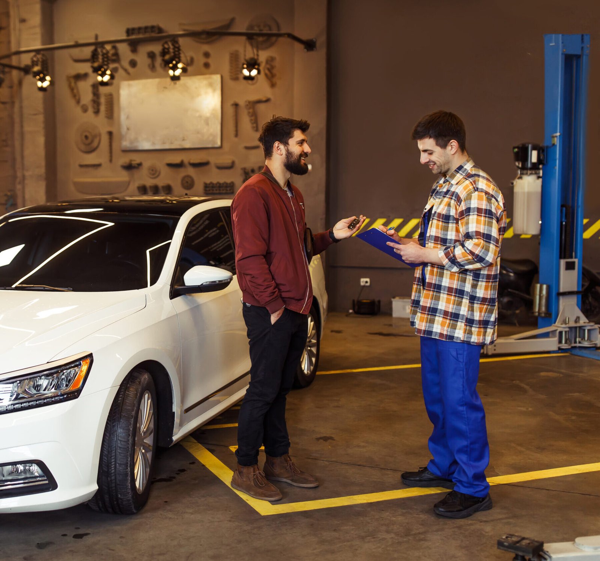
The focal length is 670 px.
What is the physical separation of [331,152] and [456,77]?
1.93m

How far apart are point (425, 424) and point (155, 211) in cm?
217

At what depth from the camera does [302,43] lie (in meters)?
9.09

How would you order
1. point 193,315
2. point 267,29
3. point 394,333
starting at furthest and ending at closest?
point 267,29 → point 394,333 → point 193,315

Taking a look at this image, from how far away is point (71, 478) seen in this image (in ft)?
8.43

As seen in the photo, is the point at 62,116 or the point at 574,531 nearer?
the point at 574,531

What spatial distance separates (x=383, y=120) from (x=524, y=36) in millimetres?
2013

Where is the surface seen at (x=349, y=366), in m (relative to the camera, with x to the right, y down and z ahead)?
(0.44, 0.78, 6.07)

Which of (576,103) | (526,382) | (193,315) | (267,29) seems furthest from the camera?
(267,29)

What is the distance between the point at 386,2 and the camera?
8945 mm

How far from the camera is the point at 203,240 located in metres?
3.91

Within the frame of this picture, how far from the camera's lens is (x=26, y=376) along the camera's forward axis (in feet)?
8.14

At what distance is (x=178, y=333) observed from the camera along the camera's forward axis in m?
3.26

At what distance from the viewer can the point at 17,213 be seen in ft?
13.2

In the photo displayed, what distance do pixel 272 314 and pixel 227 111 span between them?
7.38m

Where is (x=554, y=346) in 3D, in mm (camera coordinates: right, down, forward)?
(2515, 654, 6656)

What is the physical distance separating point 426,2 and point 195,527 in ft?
25.6

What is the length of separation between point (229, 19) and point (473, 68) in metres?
3.59

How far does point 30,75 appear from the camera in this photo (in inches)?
418

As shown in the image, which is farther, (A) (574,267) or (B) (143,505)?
(A) (574,267)

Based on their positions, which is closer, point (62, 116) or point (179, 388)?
point (179, 388)

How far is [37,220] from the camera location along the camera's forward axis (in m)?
3.88

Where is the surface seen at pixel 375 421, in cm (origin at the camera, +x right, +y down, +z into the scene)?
(50, 93, 444)
